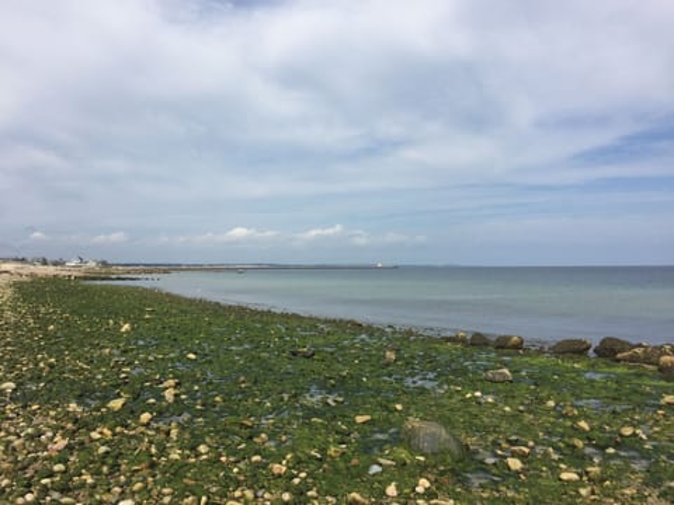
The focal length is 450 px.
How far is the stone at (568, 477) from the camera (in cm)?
802.3
